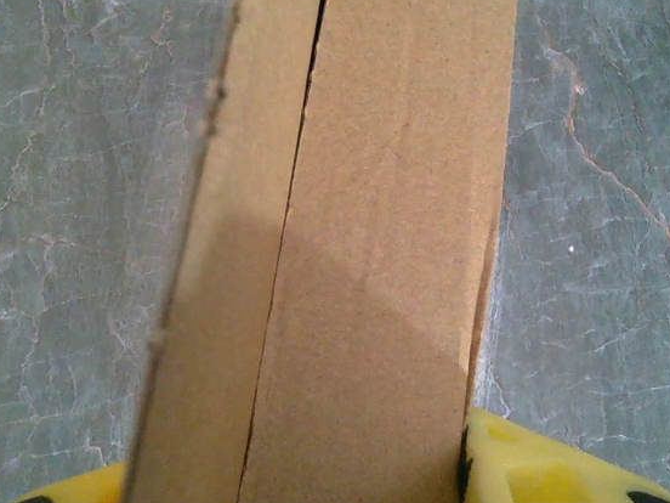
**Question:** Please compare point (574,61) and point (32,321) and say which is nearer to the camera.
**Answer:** point (32,321)

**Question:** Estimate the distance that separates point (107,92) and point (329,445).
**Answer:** about 21.3cm

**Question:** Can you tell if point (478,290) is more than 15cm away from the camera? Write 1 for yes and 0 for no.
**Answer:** 0

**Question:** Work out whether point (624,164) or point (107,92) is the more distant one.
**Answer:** point (624,164)

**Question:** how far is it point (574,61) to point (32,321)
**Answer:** about 31.2cm

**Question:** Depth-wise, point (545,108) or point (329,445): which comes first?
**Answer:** point (329,445)

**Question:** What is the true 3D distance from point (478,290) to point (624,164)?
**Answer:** about 24.4cm

